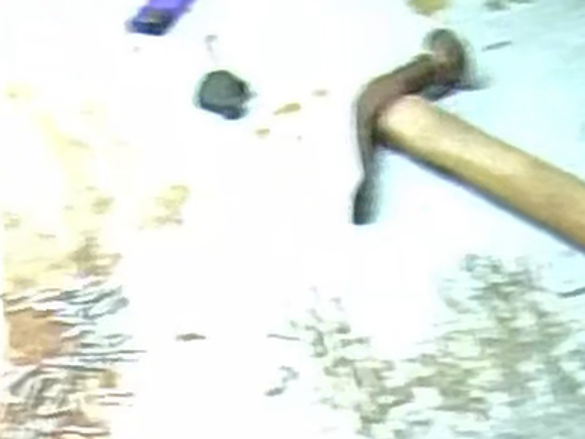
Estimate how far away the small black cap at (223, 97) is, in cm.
57.0
